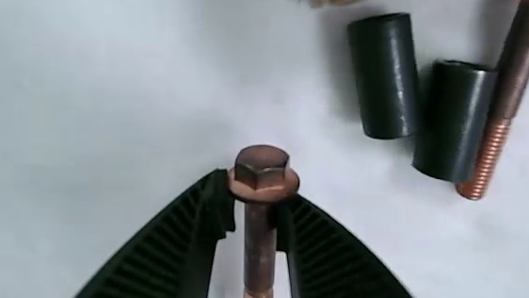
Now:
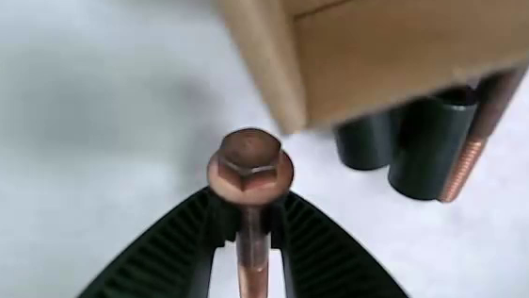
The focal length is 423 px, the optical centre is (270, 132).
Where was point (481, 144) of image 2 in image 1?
[505, 127]
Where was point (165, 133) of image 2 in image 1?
[196, 102]
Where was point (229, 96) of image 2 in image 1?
[260, 68]
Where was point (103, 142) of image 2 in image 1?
[137, 107]
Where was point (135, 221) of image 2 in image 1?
[153, 200]
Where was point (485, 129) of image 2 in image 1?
[507, 108]
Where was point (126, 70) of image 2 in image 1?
[171, 33]
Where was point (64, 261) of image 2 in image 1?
[74, 244]
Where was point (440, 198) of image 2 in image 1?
[466, 193]
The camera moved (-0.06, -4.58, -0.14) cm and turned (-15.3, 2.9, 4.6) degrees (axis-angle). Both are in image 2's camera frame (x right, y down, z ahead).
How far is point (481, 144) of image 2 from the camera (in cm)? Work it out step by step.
Match in image 1: (505, 127)
Lens distortion: small
Without the rotation = (505, 127) rotated by (15.3, -2.9, -4.6) degrees = (482, -6)
Parallax in y = -6 − 144 = -150 px
Pixels from centre = -6 − 132 = -138 px
Depth = (focal length × move down − pixels from centre × move ahead) / parallax = (423 × (-4.58) − (-138) × (-0.14)) / (-150) = (-1937.34 − 19.32) / (-150) = -1956.66 / (-150) = 13.0 cm
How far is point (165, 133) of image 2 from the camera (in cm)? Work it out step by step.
Match in image 1: (196, 102)
Lens distortion: small
Without the rotation = (196, 102) rotated by (15.3, -2.9, -4.6) degrees = (162, -10)
Parallax in y = -10 − 133 = -143 px
Pixels from centre = -10 − 132 = -142 px
Depth = (focal length × move down − pixels from centre × move ahead) / parallax = (423 × (-4.58) − (-142) × (-0.14)) / (-143) = (-1937.34 − 19.88) / (-143) = -1957.22 / (-143) = 13.7 cm
